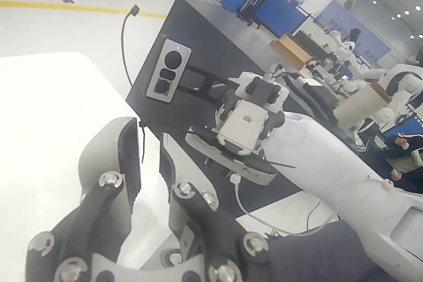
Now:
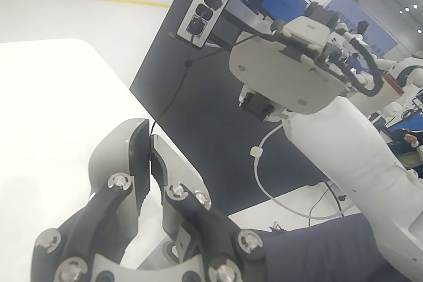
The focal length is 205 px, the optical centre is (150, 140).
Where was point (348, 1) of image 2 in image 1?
[340, 9]
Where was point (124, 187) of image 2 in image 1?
moved
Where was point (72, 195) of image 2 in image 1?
[70, 204]
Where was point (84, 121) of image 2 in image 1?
[81, 132]
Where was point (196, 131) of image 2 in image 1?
hidden
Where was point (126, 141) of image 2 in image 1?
moved
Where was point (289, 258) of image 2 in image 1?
[283, 264]
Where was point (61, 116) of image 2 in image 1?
[59, 127]
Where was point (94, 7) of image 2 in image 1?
[92, 19]
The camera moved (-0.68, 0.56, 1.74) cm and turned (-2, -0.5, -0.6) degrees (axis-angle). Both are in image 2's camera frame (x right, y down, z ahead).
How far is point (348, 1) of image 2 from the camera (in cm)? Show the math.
Match in image 1: (340, 9)
Lens distortion: too large to triangulate
Estimated depth ≈ 416.3 cm
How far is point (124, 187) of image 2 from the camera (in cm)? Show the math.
Match in image 1: it moved, so can't triangulate
Estimated depth ≈ 9.0 cm
